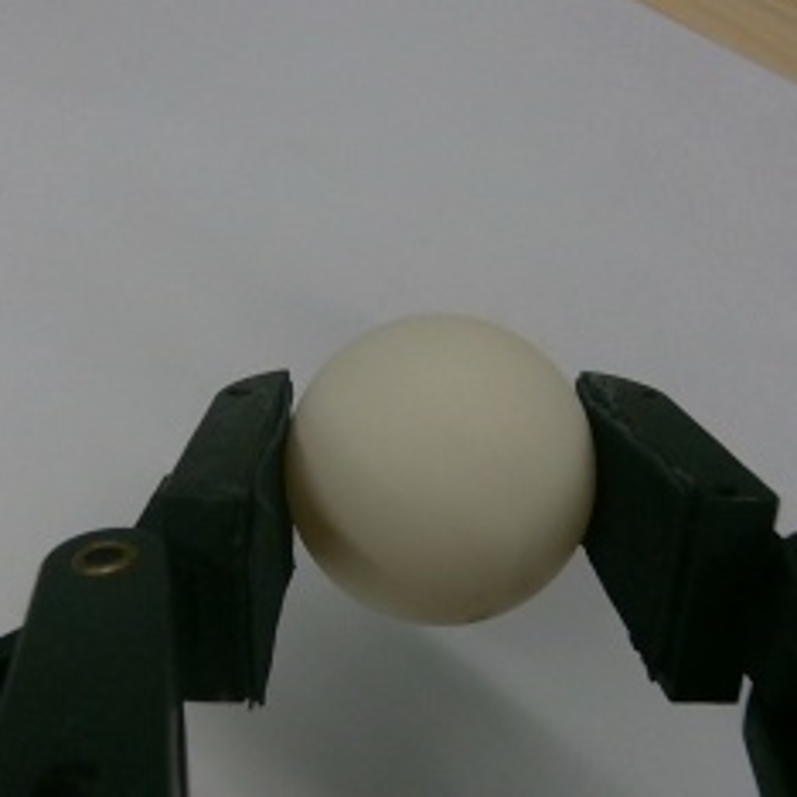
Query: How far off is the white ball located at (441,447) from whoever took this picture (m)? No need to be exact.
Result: 0.08
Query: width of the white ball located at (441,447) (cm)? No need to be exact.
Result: 4
